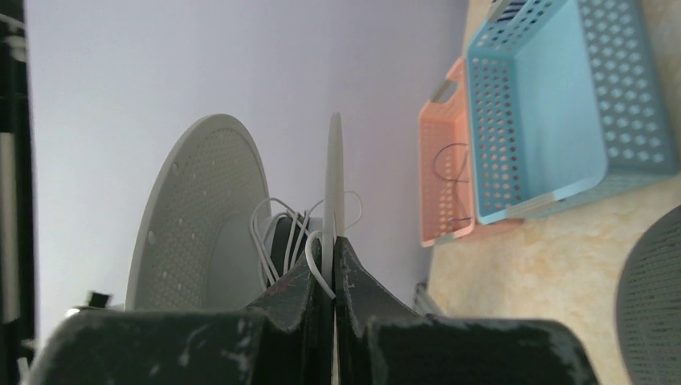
Depth reading at pixel [191, 67]? [centimeters]
75.9 centimetres

What's nearer the camera in this picture, pixel [38, 163] or pixel [484, 195]?
pixel [484, 195]

Please determine whether pixel [141, 58] is closer to the camera than pixel [324, 272].
no

